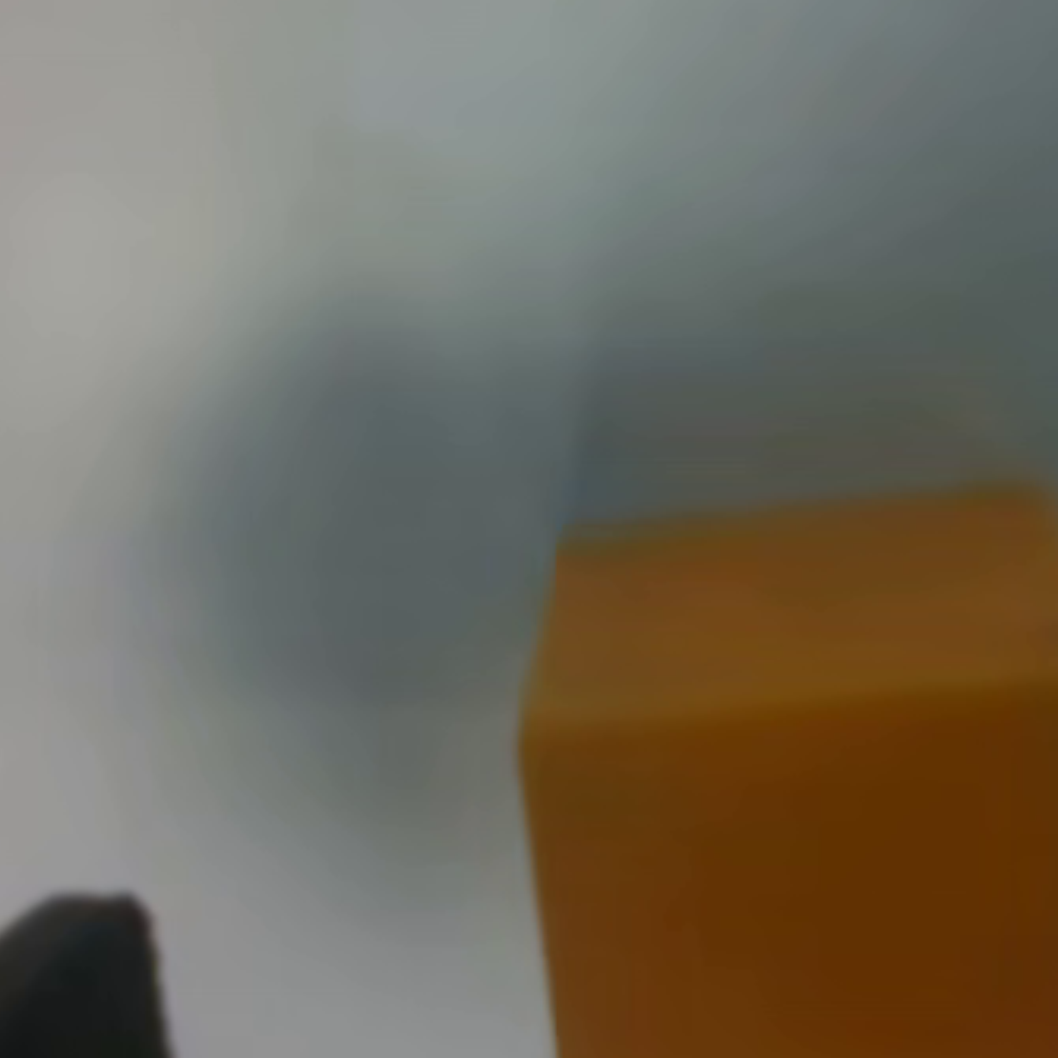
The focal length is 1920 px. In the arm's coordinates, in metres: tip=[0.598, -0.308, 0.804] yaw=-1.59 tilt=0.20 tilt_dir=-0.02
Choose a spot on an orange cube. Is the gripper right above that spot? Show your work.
Orange cube: at (844, 860)
Going straight down, the gripper lands at: (803, 952)
Error right in the picture ≈ 0.002 m
Error up in the picture ≈ 0.006 m
Picture right, in the arm's axes = (cos(yaw), sin(yaw)) = (cos(-1.59), sin(-1.59)) = (-0.019, -1.000)
Picture up, in the arm's axes = (-sin(yaw), cos(yaw)) = (1.000, -0.019)
Move = error right × picture right + error up × picture up = 0.002 × (-0.019, -1.000) + 0.006 × (1.000, -0.019) = (0.006, -0.002) m
Target = tip + move = (0.598, -0.308) + (0.006, -0.002) = (0.604, -0.310) m
Distance to move = √(0.006² + (-0.002)²) = 0.006 m
Lined up (within 0.02 m)? 0.006 < 0.02, so yes
